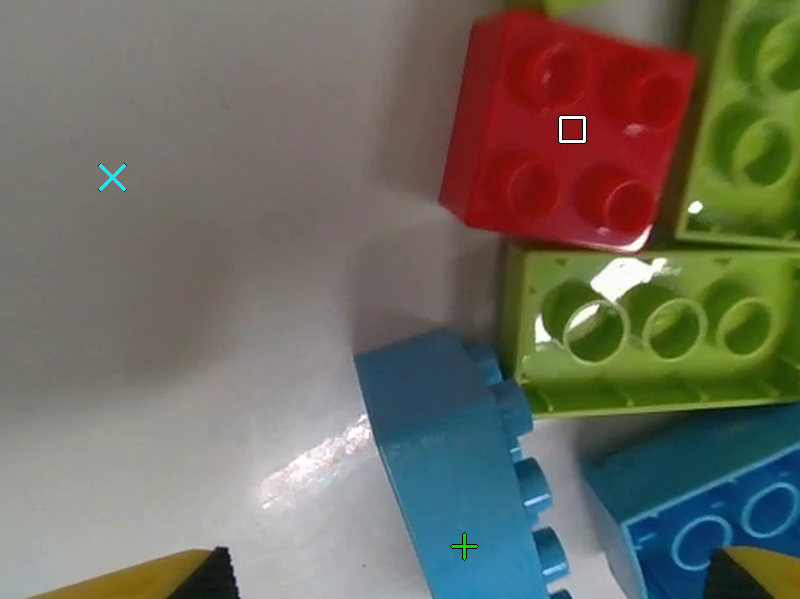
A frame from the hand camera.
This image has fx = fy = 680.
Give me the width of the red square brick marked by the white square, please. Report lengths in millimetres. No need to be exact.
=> 35 mm
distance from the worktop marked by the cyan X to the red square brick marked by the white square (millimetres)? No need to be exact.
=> 72 mm
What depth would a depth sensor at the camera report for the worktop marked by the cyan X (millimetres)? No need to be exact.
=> 106 mm
